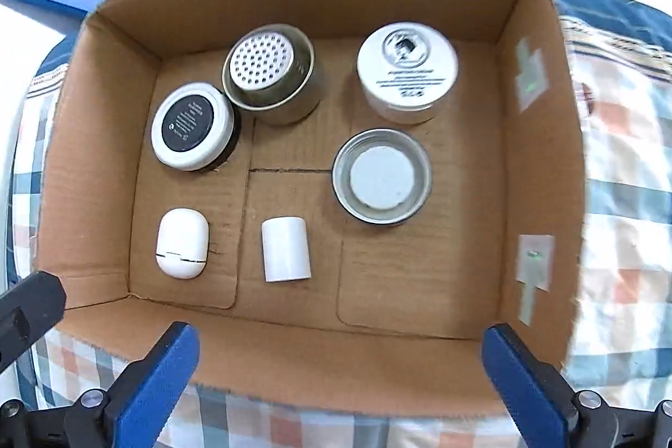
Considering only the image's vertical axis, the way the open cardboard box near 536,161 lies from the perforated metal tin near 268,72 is down.
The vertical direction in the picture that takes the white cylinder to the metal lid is up.
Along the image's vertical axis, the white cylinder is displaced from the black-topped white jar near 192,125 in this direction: down.
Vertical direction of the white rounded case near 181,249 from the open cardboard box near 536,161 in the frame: down
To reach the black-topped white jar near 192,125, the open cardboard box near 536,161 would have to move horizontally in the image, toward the left.
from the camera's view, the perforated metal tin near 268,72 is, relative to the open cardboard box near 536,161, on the left.
